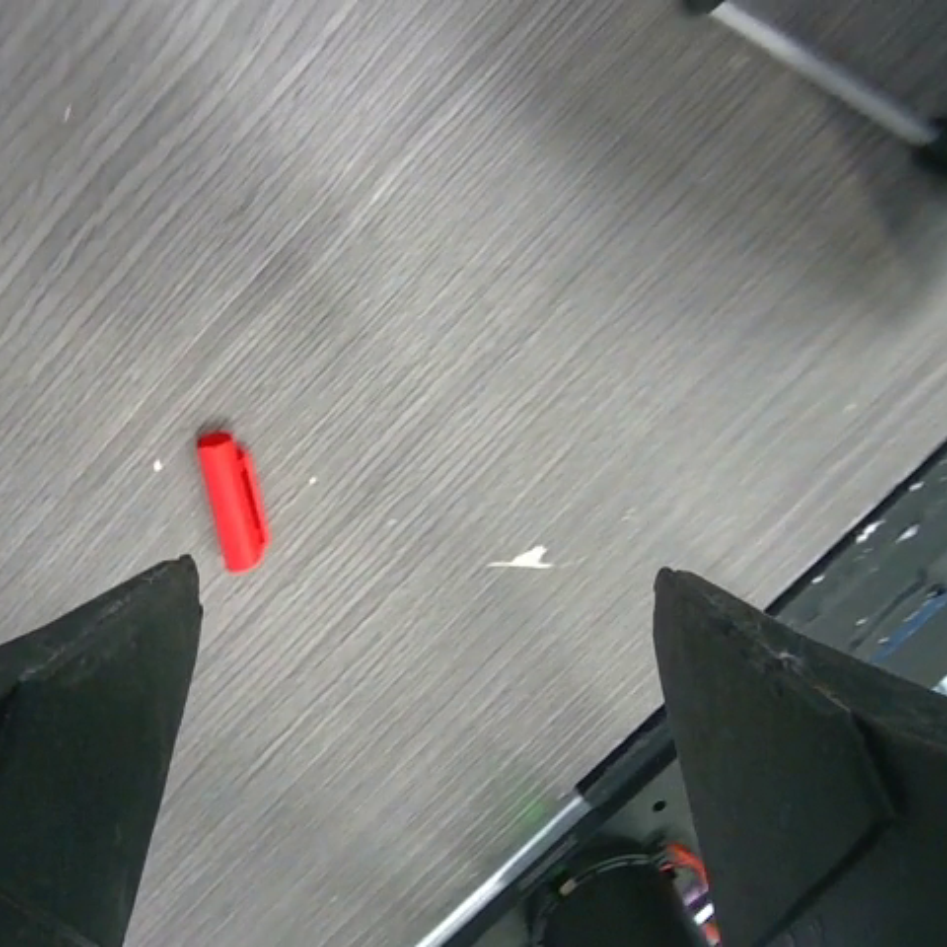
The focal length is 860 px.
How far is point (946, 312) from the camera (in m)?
0.303
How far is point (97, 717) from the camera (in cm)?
10.5
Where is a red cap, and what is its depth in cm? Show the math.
Location: (225, 462)
Edges: (218, 432), (251, 566)
Apparent size = sqrt((251 - 218)^2 + (566 - 432)^2) = 138 px
True size ≈ 4.2 cm
Depth = focal length * true size / apparent size = 860 * 4.2 / 138 = 26.2 cm
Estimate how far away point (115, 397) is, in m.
0.235
